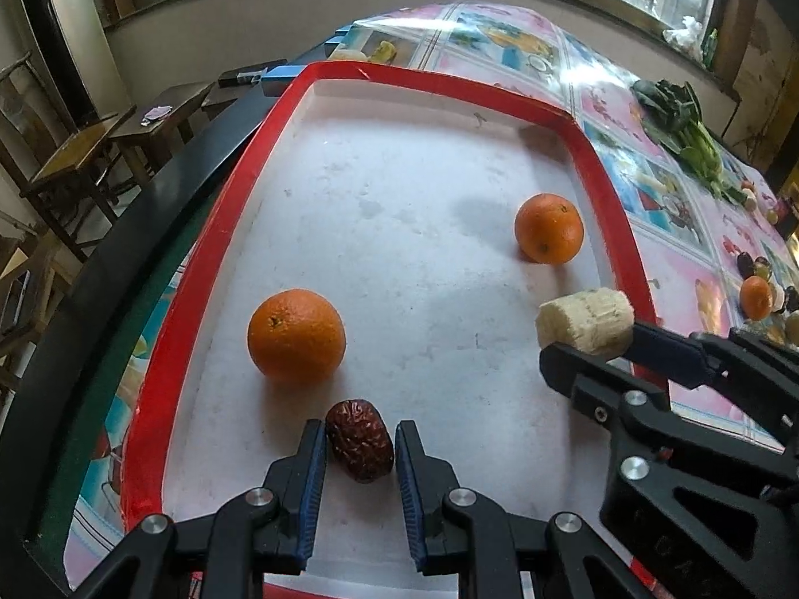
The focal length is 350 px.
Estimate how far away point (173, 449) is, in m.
0.12
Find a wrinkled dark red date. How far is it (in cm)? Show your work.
Pixel: (360, 449)
Edge pixels: (342, 401), (376, 479)
Span in pixels = sqrt((376 - 342)^2 + (479 - 401)^2) = 85 px
True span: about 2.8 cm
Distance = focal length * true span / span in pixels = 350 * 2.8 / 85 = 11.5 cm
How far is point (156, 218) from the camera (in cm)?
18.4
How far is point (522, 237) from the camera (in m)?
0.14
